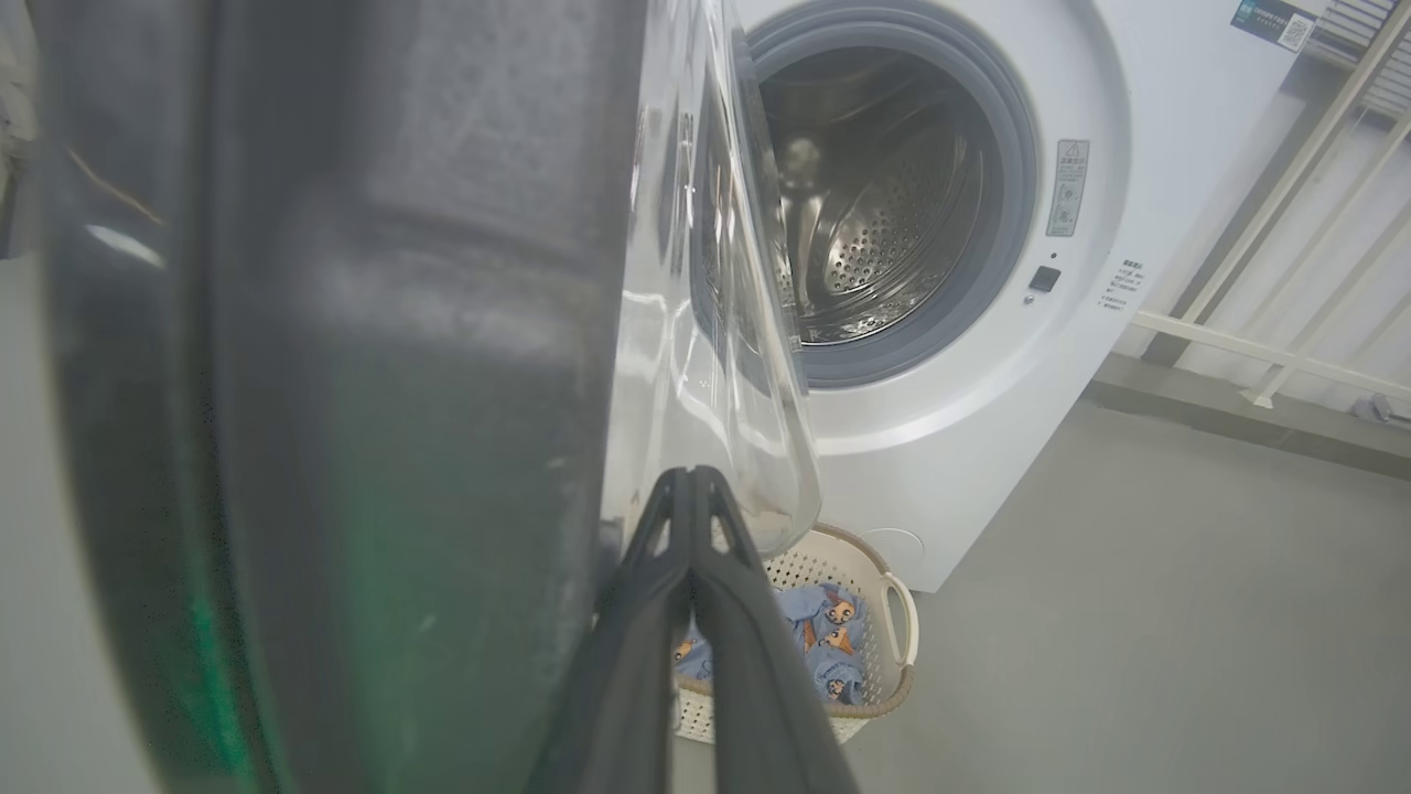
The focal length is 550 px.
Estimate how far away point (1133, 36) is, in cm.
37.6
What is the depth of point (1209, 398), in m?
1.33
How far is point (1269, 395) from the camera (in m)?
1.31
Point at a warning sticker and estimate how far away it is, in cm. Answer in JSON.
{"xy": [1070, 172], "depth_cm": 44.5}
